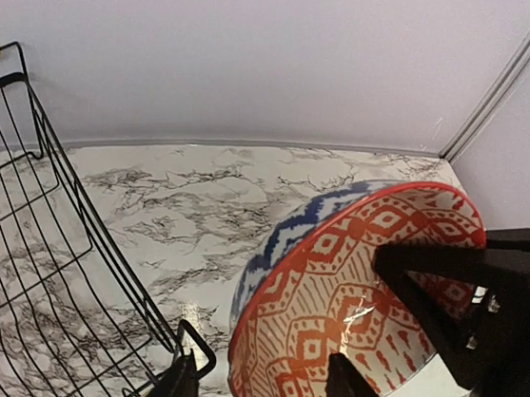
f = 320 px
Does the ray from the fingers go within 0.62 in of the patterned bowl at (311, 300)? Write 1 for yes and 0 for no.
0
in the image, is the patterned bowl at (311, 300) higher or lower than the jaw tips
higher
